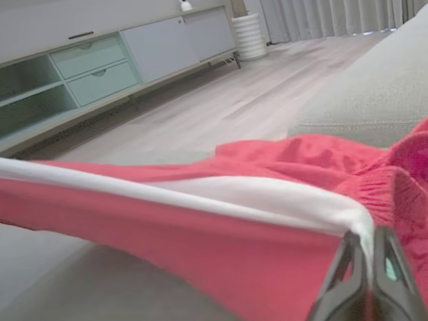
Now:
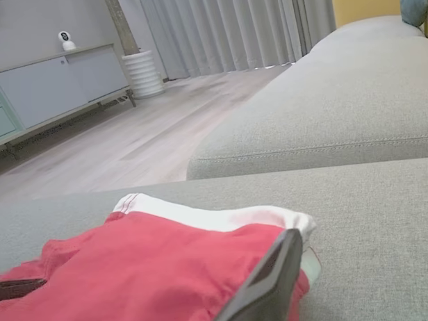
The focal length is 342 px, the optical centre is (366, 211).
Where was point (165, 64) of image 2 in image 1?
[269, 28]
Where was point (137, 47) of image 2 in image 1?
[246, 10]
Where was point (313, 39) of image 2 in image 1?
[416, 4]
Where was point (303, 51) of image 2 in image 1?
[404, 17]
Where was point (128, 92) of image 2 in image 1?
[234, 53]
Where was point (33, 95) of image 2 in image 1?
[154, 52]
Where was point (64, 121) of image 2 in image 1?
[179, 79]
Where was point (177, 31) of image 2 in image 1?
out of view
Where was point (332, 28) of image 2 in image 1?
out of view
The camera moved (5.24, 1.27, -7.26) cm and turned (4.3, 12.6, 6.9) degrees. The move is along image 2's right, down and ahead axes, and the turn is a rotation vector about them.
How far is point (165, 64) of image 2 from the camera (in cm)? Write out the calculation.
Match in image 1: (269, 28)
Lens distortion: small
With the camera's turn undone = (269, 28) rotated by (-4.3, -12.6, -6.9) degrees = (164, 62)
Disparity in y = 62 - 64 = -2 px, too small to triangulate
Estimated depth: about 365.9 cm
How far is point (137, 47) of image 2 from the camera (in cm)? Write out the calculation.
Match in image 1: (246, 10)
Lens distortion: small
With the camera's turn undone = (246, 10) rotated by (-4.3, -12.6, -6.9) degrees = (135, 44)
Disparity in y = 44 - 47 = -3 px, too small to triangulate
Estimated depth: about 300.8 cm
